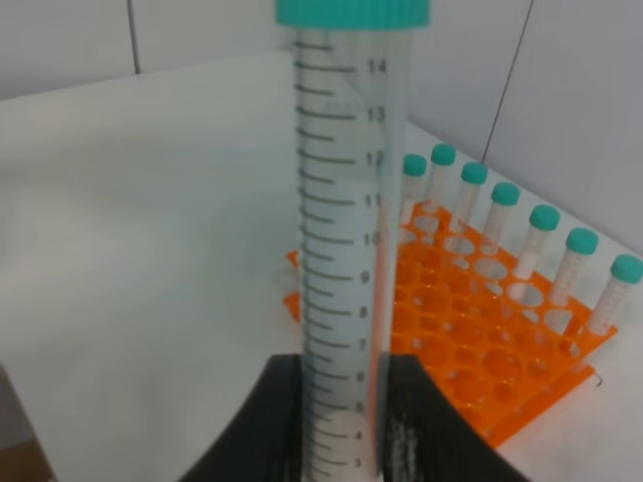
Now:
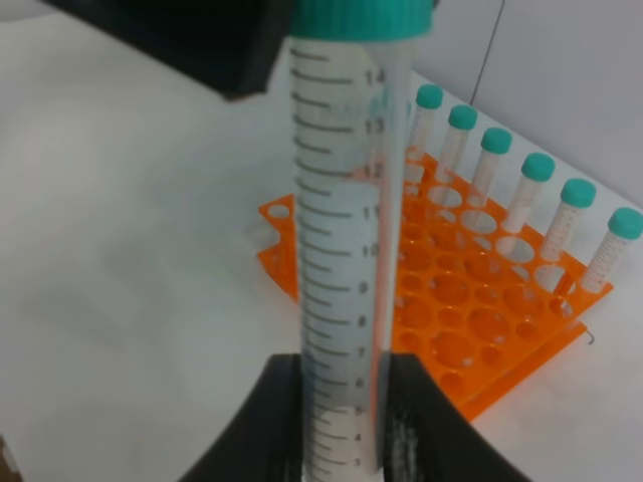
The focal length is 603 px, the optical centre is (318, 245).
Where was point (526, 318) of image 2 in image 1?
[537, 358]
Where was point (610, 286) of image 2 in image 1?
[615, 329]
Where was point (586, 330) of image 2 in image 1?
[594, 373]
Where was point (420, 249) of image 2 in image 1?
[437, 293]
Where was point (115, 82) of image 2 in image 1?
[152, 141]
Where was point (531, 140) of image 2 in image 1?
[539, 194]
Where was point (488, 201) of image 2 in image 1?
[499, 249]
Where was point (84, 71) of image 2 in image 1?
[124, 132]
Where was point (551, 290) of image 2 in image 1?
[560, 333]
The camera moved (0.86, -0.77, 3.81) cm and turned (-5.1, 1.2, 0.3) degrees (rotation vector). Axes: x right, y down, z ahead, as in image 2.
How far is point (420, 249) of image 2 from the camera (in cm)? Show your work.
Match in image 1: (437, 293)
Lens distortion: small
Without the rotation = (437, 293) rotated by (5.1, -1.2, -0.3) degrees = (424, 239)
Shift in y = 239 - 249 = -10 px
Pixels from centre = 239 - 245 = -6 px
Depth = (focal length · move down - pixels from centre · move ahead) / shift = (603 · (-0.77) - (-6) · 3.81) / (-10) = (-464.31 - (-22.86)) / (-10) = -441.45 / (-10) = 44.1 cm
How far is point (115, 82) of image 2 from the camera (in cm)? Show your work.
Match in image 1: (152, 141)
Lens distortion: small
Without the rotation = (152, 141) rotated by (5.1, -1.2, -0.3) degrees = (134, 85)
Shift in x = 134 - 115 = 19 px
Pixels from centre = 134 - 318 = -184 px
Depth = (focal length · move right - pixels from centre · move ahead) / shift = (603 · 0.86 - (-184) · 3.81) / 19 = (518.58 - (-701.04)) / 19 = 1219.62 / 19 = 64.2 cm
